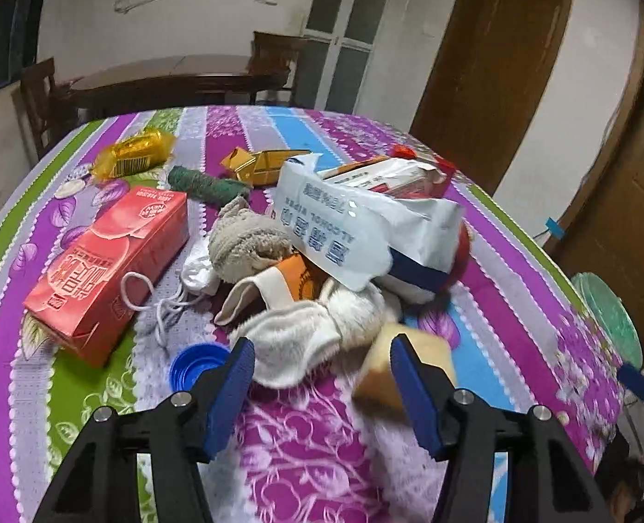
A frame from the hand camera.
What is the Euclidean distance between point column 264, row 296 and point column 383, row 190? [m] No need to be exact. 0.13 m
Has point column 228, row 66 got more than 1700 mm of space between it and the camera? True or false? False
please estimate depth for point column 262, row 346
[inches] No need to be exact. 5 in
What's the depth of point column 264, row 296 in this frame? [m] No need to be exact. 0.13 m
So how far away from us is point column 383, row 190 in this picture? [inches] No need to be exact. 8 in
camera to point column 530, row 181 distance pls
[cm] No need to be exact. 123 cm
